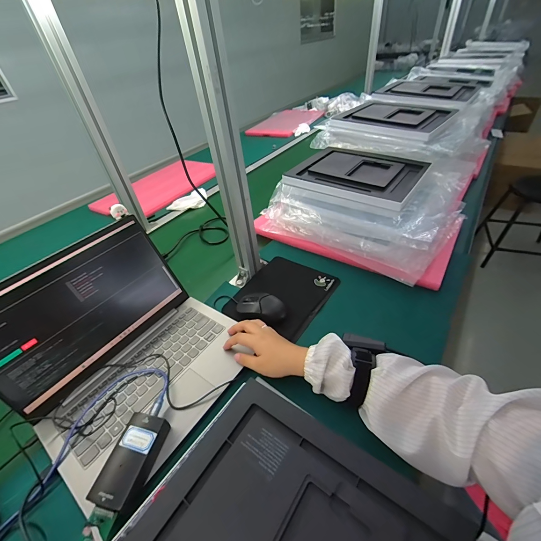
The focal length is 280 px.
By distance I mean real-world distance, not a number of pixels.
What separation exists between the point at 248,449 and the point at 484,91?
3.958 ft

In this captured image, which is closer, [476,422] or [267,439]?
[476,422]

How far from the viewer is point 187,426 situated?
41.1cm

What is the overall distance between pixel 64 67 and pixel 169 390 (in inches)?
28.58

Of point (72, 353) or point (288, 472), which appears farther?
point (72, 353)

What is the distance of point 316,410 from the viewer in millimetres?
415

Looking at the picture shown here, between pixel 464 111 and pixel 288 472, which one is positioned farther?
pixel 464 111

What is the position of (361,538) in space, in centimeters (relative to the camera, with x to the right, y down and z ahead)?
(9.4, 27.5, 28.7)

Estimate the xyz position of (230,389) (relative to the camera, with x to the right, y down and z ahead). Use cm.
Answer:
(-6.3, 18.7, 44.1)

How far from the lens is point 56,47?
598mm

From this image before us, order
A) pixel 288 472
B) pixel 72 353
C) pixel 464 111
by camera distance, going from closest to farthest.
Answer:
pixel 288 472 < pixel 72 353 < pixel 464 111

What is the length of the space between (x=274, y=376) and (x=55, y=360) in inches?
14.19

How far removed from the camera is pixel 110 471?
350 mm

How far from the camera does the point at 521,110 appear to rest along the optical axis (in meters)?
1.95

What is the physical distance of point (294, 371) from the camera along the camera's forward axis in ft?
1.42

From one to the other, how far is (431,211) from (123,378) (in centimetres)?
68.2

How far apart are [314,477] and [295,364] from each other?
143 mm

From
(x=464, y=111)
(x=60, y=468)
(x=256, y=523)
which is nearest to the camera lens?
(x=256, y=523)

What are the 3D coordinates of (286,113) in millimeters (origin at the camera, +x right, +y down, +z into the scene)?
(106, -1063, 1884)

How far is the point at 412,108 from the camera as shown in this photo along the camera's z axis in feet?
2.90

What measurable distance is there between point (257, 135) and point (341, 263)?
1.21m

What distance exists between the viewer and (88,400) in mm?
457

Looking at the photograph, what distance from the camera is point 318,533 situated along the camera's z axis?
0.30 meters
